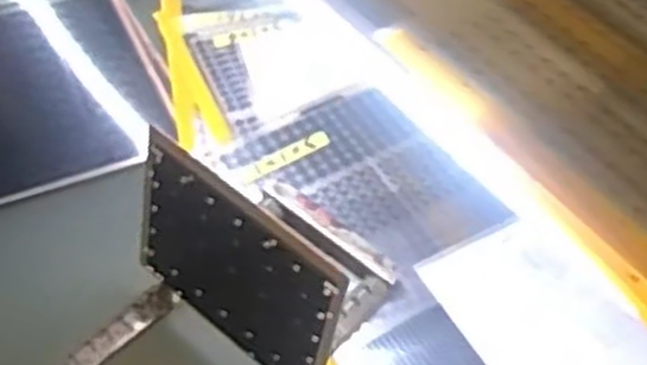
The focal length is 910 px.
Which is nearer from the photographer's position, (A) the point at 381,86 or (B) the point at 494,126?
(B) the point at 494,126

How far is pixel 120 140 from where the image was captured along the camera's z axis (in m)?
1.083

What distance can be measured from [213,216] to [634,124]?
0.368 metres

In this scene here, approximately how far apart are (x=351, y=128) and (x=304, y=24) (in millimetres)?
185

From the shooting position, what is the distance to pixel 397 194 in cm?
103.3

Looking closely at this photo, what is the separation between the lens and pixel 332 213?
3.312ft

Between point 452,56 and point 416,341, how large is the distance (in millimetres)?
336

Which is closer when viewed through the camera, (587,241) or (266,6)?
(587,241)

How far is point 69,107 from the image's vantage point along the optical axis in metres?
1.099

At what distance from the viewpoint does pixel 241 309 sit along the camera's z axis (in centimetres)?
85.5

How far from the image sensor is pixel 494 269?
984 millimetres

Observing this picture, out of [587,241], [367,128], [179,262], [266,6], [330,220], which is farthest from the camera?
[266,6]

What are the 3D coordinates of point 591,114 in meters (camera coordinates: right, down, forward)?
(0.205, -0.052, 0.689)

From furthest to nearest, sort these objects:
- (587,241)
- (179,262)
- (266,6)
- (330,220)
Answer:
(266,6) > (330,220) > (179,262) > (587,241)

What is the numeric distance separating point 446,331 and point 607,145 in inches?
13.23

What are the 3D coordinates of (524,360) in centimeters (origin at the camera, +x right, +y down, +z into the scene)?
(20.8, 18.4, 93.3)

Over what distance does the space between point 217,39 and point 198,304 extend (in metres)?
0.411

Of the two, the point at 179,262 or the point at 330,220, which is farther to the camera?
the point at 330,220

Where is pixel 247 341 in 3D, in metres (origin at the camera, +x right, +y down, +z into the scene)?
(-0.072, 0.151, 0.865)

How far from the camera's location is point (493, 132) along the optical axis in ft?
2.188

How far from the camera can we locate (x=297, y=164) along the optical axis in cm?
105.0

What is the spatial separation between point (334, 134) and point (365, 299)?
0.807ft

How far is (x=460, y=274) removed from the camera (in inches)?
38.52
